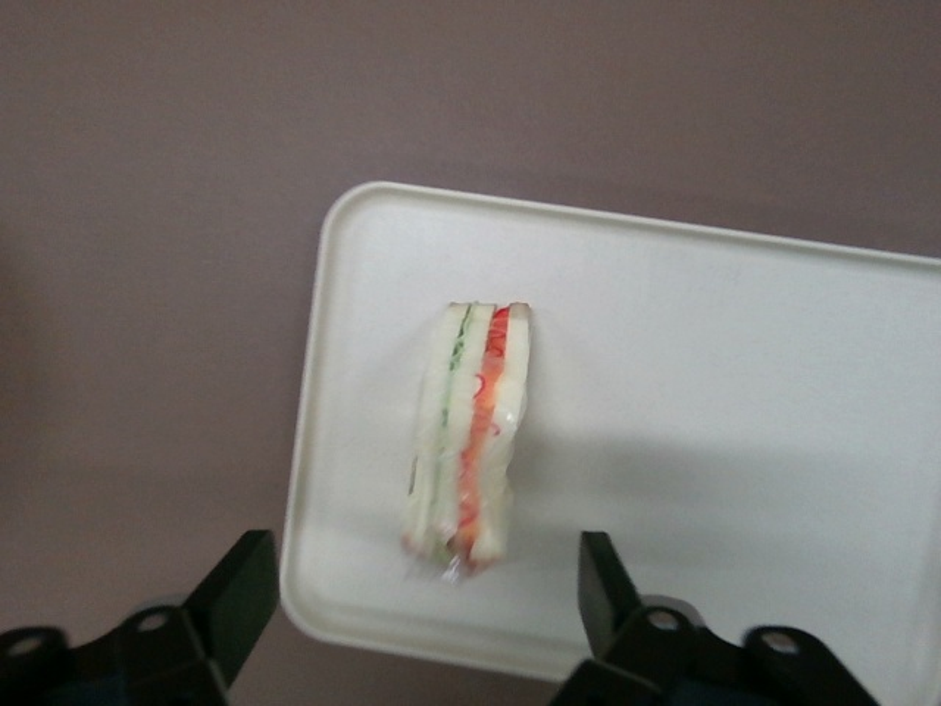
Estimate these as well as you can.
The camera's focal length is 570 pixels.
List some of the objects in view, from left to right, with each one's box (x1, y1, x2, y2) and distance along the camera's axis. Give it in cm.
- white plastic tray: [281, 184, 941, 706], 31.8 cm
- wrapped sandwich: [403, 303, 529, 572], 23.9 cm

